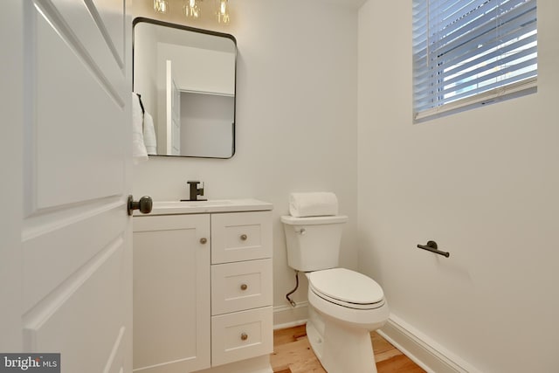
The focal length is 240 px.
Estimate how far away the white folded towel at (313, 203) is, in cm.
161.7
